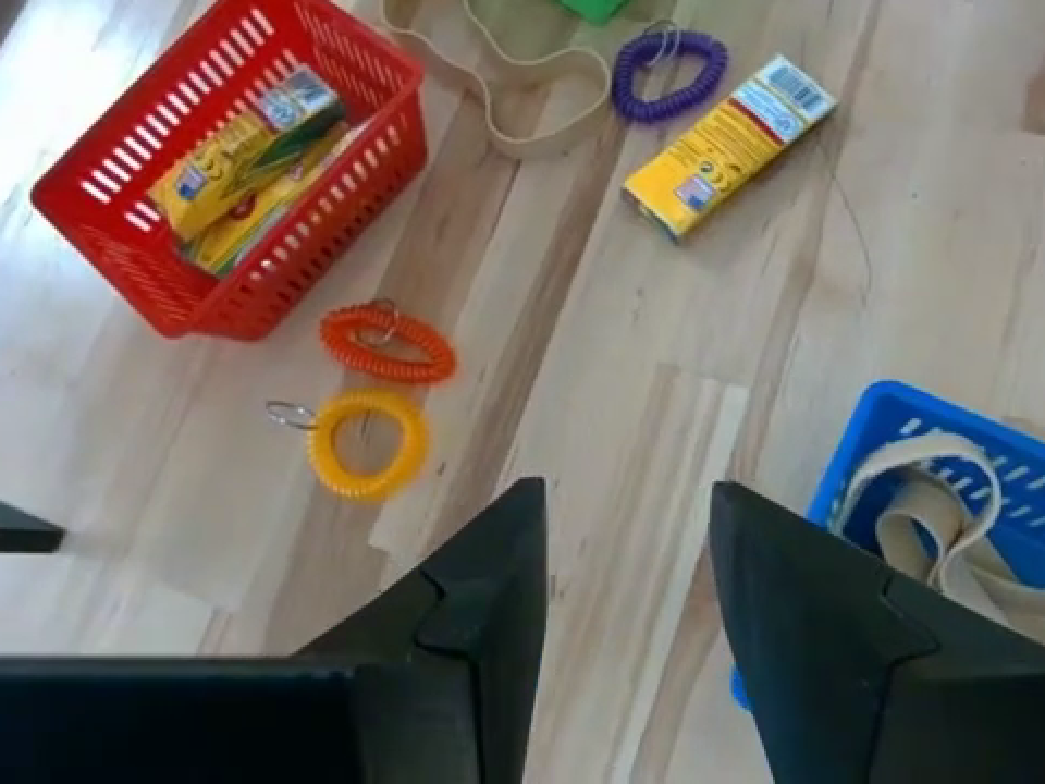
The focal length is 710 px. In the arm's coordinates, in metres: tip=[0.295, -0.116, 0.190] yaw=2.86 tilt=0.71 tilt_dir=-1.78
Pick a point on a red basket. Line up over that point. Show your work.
Red basket: pixel (142, 151)
Going straight down, the gripper lands at: (615, 605)
Offset right in the picture: about -0.218 m
Offset up in the picture: about 0.204 m
Picture right, in the arm's axes = (cos(yaw), sin(yaw)) = (cos(2.86), sin(2.86)) = (-0.961, 0.278)
Picture up, in the arm's axes = (-sin(yaw), cos(yaw)) = (-0.278, -0.961)
Move = offset right * picture right + offset up * picture up = -0.218 * (-0.961, 0.278) + 0.204 * (-0.278, -0.961) = (0.153, -0.257) m
New position = tip + move = (0.295, -0.116) + (0.153, -0.257) = (0.448, -0.373) m
Distance to move = sqrt(0.153^2 + (-0.257)^2) = 0.299 m
Lined up to begin with (within 0.02 m)? 0.299 >= 0.02, so no
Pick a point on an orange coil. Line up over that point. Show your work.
Orange coil: pixel (390, 345)
Going straight down, the gripper lands at: (615, 605)
Offset right in the picture: about -0.099 m
Offset up in the picture: about 0.114 m
Picture right, in the arm's axes = (cos(yaw), sin(yaw)) = (cos(2.86), sin(2.86)) = (-0.961, 0.278)
Picture up, in the arm's axes = (-sin(yaw), cos(yaw)) = (-0.278, -0.961)
Move = offset right * picture right + offset up * picture up = -0.099 * (-0.961, 0.278) + 0.114 * (-0.278, -0.961) = (0.063, -0.137) m
New position = tip + move = (0.295, -0.116) + (0.063, -0.137) = (0.358, -0.253) m
Distance to move = sqrt(0.063^2 + (-0.137)^2) = 0.151 m
Lined up to begin with (within 0.02 m)? 0.151 >= 0.02, so no
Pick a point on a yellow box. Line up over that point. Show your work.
Yellow box: pixel (726, 149)
Going straight down, the gripper lands at: (615, 605)
Offset right in the picture: about 0.053 m
Offset up in the picture: about 0.188 m
Picture right, in the arm's axes = (cos(yaw), sin(yaw)) = (cos(2.86), sin(2.86)) = (-0.961, 0.278)
Picture up, in the arm's axes = (-sin(yaw), cos(yaw)) = (-0.278, -0.961)
Move = offset right * picture right + offset up * picture up = 0.053 * (-0.961, 0.278) + 0.188 * (-0.278, -0.961) = (-0.103, -0.166) m
New position = tip + move = (0.295, -0.116) + (-0.103, -0.166) = (0.192, -0.282) m
Distance to move = sqrt((-0.103)^2 + (-0.166)^2) = 0.195 m
Lined up to begin with (within 0.02 m)? 0.195 >= 0.02, so no
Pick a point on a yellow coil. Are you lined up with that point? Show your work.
Yellow coil: pixel (364, 443)
Going straight down, the gripper lands at: (615, 605)
Offset right in the picture: about -0.109 m
Offset up in the picture: about 0.070 m
Picture right, in the arm's axes = (cos(yaw), sin(yaw)) = (cos(2.86), sin(2.86)) = (-0.961, 0.278)
Picture up, in the arm's axes = (-sin(yaw), cos(yaw)) = (-0.278, -0.961)
Move = offset right * picture right + offset up * picture up = -0.109 * (-0.961, 0.278) + 0.070 * (-0.278, -0.961) = (0.085, -0.098) m
New position = tip + move = (0.295, -0.116) + (0.085, -0.098) = (0.380, -0.214) m
Distance to move = sqrt(0.085^2 + (-0.098)^2) = 0.130 m
Lined up (within 0.02 m)? 0.130 >= 0.02, so no
